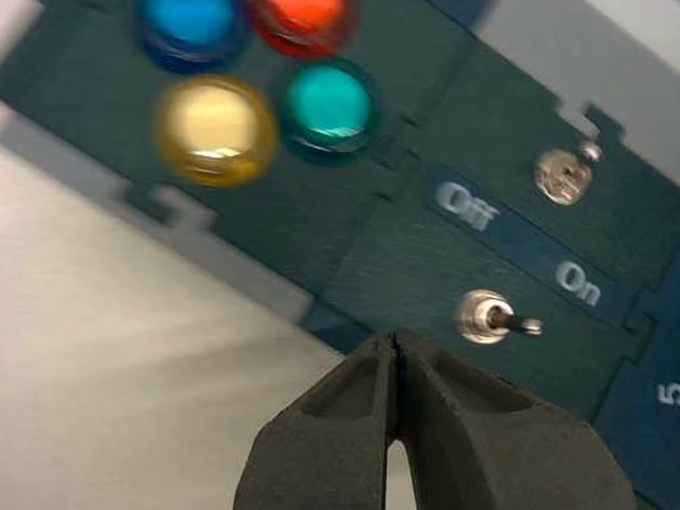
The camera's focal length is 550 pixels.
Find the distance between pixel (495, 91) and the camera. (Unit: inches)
7 in.
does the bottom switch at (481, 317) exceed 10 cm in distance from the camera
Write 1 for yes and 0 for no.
1
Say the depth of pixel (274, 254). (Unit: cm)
16 cm.
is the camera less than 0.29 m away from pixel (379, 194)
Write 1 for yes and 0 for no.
1
